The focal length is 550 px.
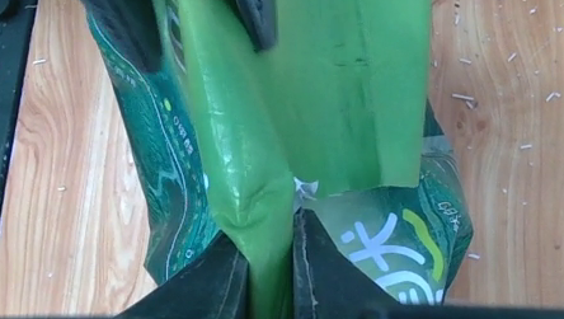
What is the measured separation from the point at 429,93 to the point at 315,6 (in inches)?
6.80

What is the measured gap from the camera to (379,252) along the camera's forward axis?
156 millimetres

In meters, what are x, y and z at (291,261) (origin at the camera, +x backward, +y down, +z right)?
(-0.113, 0.021, 0.002)

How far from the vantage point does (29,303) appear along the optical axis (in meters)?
0.311

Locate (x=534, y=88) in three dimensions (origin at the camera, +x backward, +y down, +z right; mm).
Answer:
(-299, -39, 138)

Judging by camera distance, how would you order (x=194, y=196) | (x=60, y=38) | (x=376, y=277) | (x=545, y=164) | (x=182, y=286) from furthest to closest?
1. (x=60, y=38)
2. (x=545, y=164)
3. (x=194, y=196)
4. (x=376, y=277)
5. (x=182, y=286)

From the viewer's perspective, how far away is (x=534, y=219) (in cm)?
28.3

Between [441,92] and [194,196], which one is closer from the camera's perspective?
[194,196]

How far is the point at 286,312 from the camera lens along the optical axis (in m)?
0.109

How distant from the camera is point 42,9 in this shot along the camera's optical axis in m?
0.357

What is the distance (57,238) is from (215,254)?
0.797ft

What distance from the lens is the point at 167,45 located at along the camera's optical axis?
0.413 feet

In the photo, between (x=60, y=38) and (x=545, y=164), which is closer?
(x=545, y=164)

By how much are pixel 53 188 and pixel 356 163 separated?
9.07 inches

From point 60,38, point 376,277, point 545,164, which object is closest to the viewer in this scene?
point 376,277

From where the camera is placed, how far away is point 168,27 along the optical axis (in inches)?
4.80

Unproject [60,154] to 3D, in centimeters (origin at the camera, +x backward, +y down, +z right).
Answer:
(-33.0, -0.3, -13.6)

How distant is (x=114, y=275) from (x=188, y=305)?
0.797 ft

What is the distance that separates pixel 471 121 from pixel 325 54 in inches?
6.80

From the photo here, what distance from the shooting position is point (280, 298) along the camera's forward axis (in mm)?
108

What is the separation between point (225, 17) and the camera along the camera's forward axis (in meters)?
0.117
